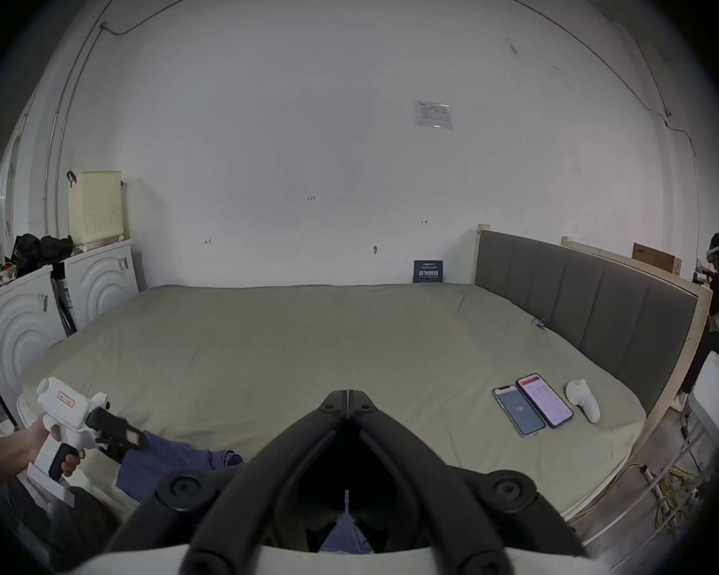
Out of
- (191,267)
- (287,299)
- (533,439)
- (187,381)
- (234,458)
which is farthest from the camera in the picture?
(191,267)

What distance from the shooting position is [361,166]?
112.1 centimetres

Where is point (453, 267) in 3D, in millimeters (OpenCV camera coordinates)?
(558, -119, 1314)

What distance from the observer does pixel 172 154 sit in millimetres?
976

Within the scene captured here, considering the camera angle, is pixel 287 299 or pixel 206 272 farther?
pixel 206 272

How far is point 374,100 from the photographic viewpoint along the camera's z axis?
1006 mm

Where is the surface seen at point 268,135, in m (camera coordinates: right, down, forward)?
(-0.477, -0.820, 1.024)

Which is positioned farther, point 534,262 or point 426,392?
point 534,262

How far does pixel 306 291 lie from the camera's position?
1128 millimetres

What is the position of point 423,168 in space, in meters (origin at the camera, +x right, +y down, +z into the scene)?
(0.353, -0.644, 1.142)

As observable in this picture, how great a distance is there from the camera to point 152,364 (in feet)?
1.52

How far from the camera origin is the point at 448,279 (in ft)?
4.37

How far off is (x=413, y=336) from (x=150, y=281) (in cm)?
170.7

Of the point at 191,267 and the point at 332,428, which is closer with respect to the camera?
the point at 332,428

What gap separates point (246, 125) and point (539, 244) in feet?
4.98

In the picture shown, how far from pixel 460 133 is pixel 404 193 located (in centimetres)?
51.6

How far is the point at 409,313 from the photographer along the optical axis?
864 mm

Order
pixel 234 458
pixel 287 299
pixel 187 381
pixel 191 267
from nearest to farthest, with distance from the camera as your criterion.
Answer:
pixel 234 458 < pixel 187 381 < pixel 287 299 < pixel 191 267

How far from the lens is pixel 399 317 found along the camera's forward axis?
0.83m

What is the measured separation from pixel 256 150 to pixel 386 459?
138.1 cm

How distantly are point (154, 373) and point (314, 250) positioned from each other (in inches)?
37.58

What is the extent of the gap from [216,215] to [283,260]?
48.1 centimetres

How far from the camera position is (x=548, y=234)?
1287 mm
